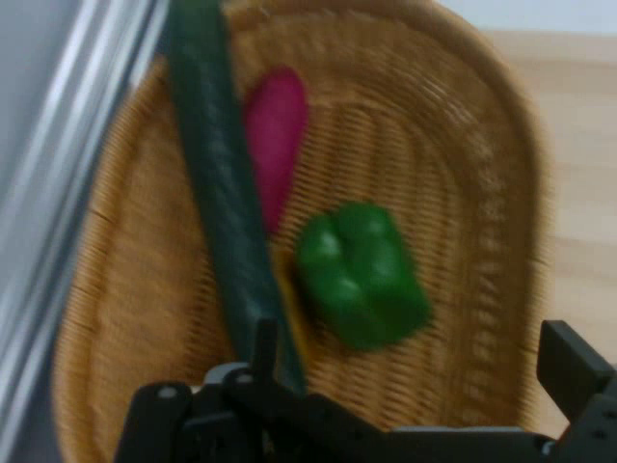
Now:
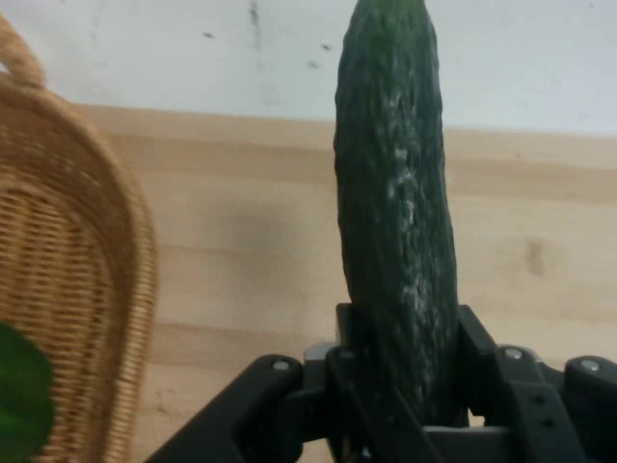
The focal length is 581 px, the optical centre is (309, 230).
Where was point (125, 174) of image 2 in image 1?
[517, 74]
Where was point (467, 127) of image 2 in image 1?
out of view
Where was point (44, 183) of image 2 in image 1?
[388, 99]
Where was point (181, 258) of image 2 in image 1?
hidden
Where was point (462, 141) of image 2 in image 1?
out of view
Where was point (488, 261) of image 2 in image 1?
out of view
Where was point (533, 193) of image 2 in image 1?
out of view
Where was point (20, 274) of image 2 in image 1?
[371, 180]
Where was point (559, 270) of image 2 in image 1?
out of view
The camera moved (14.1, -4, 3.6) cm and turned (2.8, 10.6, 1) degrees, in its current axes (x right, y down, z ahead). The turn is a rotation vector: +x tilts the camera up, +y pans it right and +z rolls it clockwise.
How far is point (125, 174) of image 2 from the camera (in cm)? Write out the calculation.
Match in image 1: (517, 74)
Lens distortion: small
Corrected for the turn = (517, 74) rotated by (-2.8, -10.6, -1) degrees = (398, 108)
Disparity in x = 398 − 125 = 273 px
Pixels from centre = 398 − 309 = 89 px
Depth = (focal length × move right − pixels from centre × move ahead) / disparity = (581 × 14.1 − 89 × 3.6) / 273 = (8192.1 − 320.4) / 273 = 7871.7 / 273 = 28.8 cm
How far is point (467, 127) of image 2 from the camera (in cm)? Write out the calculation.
Match in image 1: out of view, so can't triangulate
Estimated depth ≈ 37.2 cm
